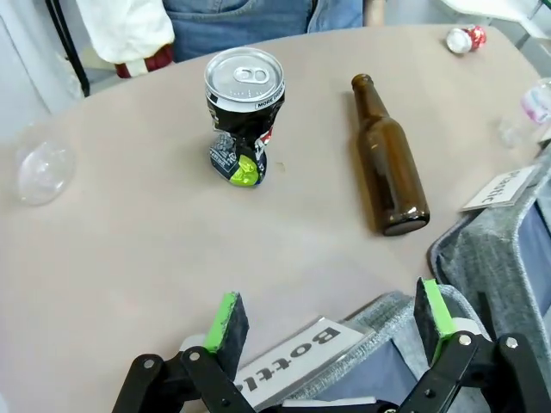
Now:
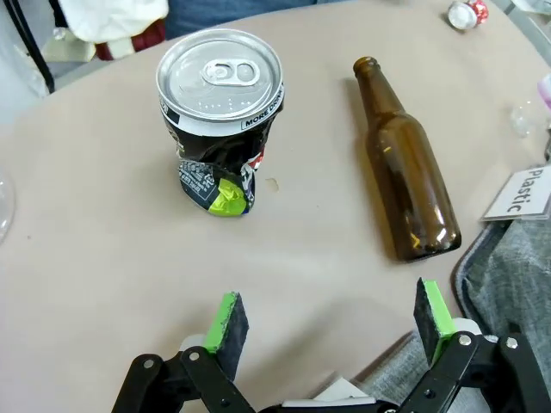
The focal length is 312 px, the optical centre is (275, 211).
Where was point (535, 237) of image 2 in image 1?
[500, 218]
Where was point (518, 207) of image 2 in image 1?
[491, 199]
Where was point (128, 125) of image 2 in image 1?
[172, 116]
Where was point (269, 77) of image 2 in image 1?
[275, 79]
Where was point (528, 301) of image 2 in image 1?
[490, 269]
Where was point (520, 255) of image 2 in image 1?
[482, 230]
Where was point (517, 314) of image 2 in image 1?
[483, 282]
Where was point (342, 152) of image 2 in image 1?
[337, 148]
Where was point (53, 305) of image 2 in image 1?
[98, 244]
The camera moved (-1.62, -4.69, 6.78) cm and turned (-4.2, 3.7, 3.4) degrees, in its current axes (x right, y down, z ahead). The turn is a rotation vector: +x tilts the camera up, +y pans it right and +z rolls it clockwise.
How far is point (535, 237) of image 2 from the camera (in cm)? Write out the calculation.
In image 1: (500, 218)
Lens distortion: too large to triangulate
Estimated depth: about 19.3 cm
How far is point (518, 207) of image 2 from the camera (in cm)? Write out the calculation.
In image 1: (491, 199)
Lens distortion: too large to triangulate
Estimated depth: about 24.7 cm
